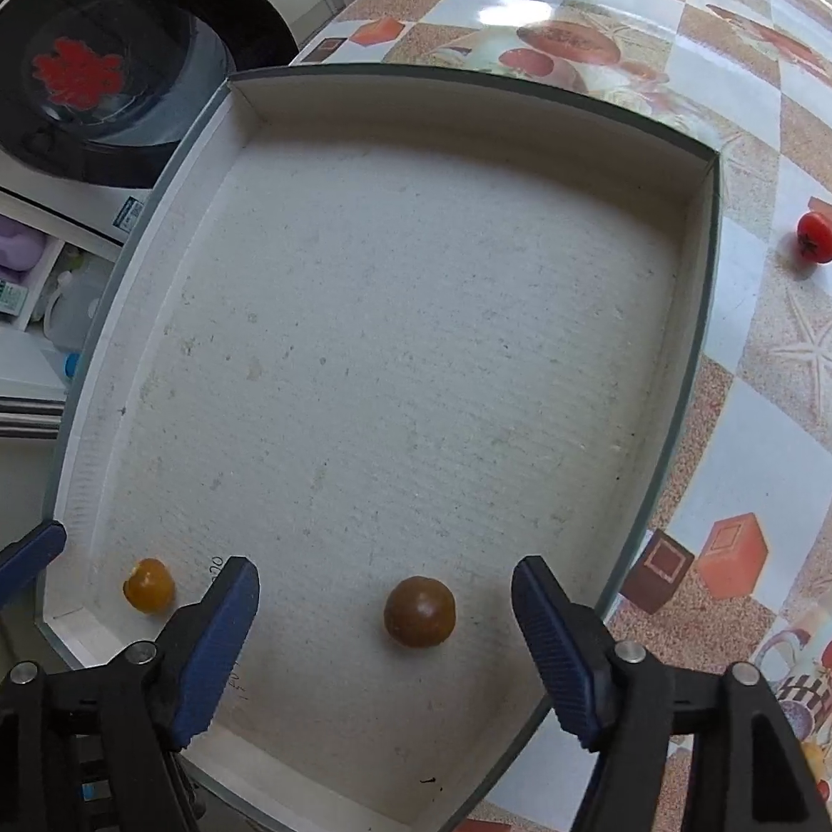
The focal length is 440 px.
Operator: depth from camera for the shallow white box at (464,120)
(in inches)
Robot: 5.3
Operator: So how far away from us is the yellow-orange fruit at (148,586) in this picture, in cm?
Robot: 16.1
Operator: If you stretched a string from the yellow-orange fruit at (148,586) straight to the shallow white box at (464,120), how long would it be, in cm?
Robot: 23.0
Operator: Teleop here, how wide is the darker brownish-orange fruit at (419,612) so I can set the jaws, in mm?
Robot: 23
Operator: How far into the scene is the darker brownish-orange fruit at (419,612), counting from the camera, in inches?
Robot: 5.1
